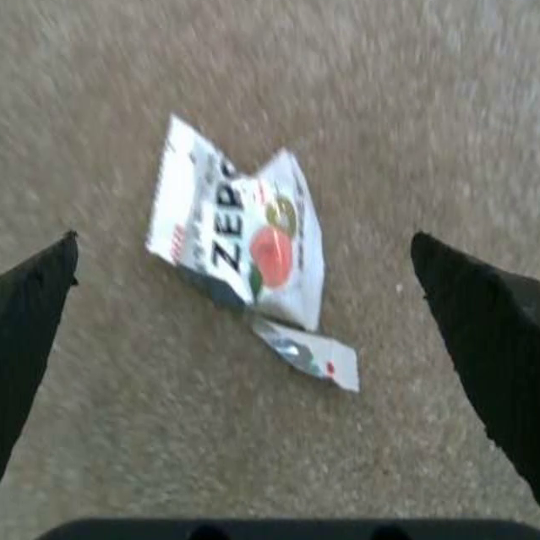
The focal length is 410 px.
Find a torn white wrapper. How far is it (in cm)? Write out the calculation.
Pixel: (323, 357)
Edge pixels: (251, 327), (357, 372)
Size in the image = √((357 - 251)² + (372 - 327)²) = 115 px
Actual size ≈ 4.9 cm
Distance from the camera = focal length · actual size / size in the image = 410 · 4.9 / 115 = 17.5 cm
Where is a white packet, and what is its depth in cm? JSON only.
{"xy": [244, 235], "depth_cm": 19.0}
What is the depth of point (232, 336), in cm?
19.2
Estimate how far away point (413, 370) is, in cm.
18.0
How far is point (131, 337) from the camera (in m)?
0.198
